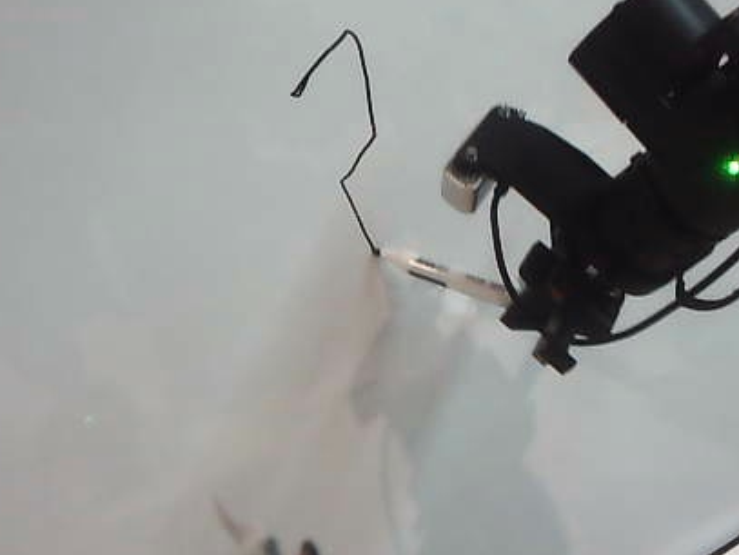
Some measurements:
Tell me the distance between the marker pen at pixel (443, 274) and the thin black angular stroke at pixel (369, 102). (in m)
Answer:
0.127
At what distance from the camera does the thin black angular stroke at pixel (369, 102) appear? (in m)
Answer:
0.537
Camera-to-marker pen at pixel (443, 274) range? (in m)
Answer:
0.564
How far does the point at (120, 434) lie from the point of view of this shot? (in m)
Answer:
0.516
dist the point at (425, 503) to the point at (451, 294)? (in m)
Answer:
0.152
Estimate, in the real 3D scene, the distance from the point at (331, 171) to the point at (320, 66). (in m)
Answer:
0.068
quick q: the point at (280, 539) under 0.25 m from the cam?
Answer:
Nope.
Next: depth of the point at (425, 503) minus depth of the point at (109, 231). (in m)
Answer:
0.107
